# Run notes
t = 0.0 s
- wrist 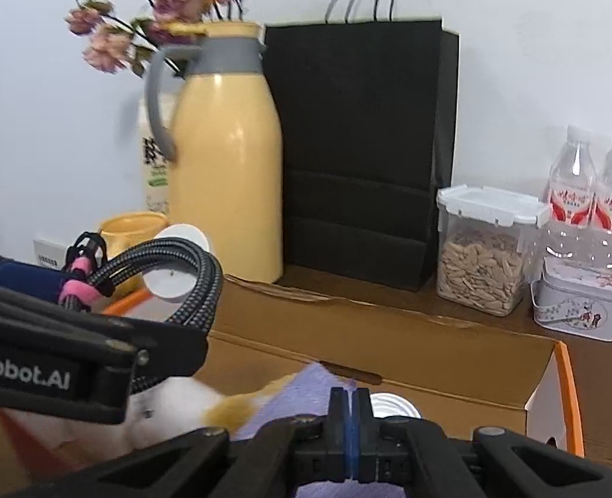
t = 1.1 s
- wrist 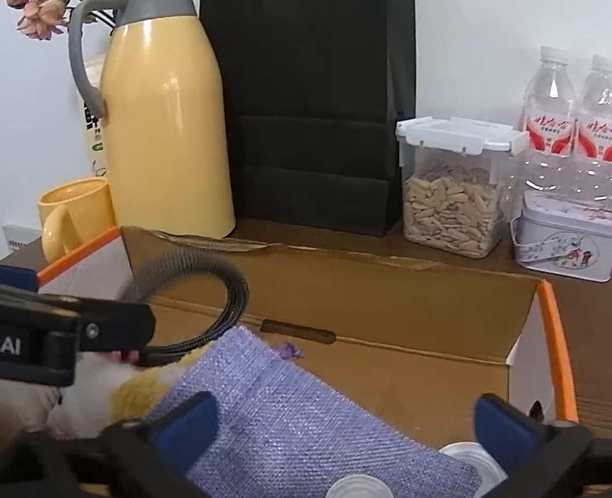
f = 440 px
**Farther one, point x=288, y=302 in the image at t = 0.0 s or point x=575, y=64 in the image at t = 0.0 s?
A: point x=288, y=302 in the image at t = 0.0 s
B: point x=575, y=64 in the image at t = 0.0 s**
B

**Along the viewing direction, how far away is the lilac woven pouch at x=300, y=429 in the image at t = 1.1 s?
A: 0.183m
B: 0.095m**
A

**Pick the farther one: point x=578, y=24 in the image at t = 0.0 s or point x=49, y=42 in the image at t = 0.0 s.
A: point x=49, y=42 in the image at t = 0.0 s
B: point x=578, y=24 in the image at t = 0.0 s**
A

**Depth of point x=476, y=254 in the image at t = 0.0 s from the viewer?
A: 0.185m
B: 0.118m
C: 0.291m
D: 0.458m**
D

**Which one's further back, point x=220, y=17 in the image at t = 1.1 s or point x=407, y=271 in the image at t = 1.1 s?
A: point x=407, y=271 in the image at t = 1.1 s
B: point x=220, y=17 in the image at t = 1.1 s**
B

